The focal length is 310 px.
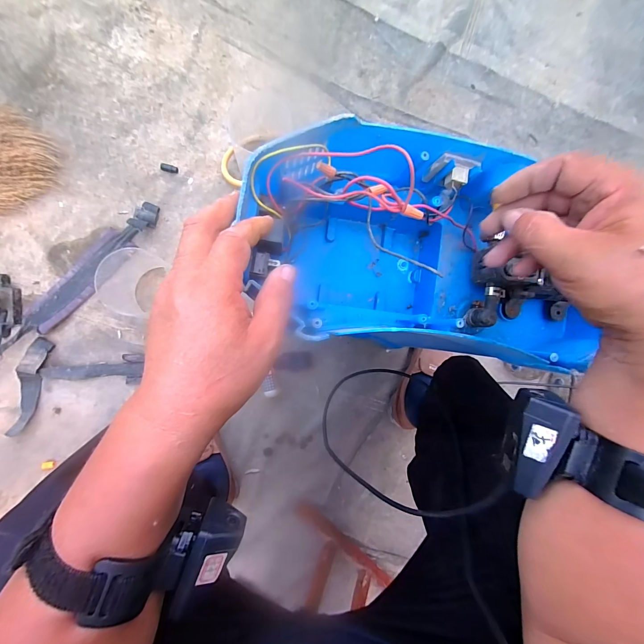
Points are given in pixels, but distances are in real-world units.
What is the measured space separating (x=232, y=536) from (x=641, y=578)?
241mm

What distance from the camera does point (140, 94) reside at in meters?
0.661

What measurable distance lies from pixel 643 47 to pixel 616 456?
1.241 m

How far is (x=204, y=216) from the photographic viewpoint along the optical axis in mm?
212

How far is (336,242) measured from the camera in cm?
36.1

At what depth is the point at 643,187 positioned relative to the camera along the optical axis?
171mm

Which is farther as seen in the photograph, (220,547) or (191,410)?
(220,547)

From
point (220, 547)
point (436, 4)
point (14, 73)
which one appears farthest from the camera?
point (436, 4)

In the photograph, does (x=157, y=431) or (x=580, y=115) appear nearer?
(x=157, y=431)

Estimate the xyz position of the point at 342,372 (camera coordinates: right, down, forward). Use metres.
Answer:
(0.046, 0.113, 0.698)

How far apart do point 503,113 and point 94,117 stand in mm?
941

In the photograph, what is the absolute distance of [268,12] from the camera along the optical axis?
2.320ft

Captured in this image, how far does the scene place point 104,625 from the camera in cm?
16.8

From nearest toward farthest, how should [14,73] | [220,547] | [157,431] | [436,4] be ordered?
[157,431], [220,547], [14,73], [436,4]

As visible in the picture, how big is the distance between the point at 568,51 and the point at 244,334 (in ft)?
3.818

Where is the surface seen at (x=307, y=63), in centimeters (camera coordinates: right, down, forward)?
(-3.4, -59.5, 71.2)

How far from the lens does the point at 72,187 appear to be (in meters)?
0.644

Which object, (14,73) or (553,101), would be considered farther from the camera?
(553,101)

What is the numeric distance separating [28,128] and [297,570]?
1061 millimetres

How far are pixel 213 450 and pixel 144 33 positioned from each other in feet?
2.935

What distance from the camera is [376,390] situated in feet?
2.338

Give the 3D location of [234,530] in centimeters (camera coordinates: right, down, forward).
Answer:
(-6.0, 14.3, 21.2)

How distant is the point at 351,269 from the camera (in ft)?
1.194
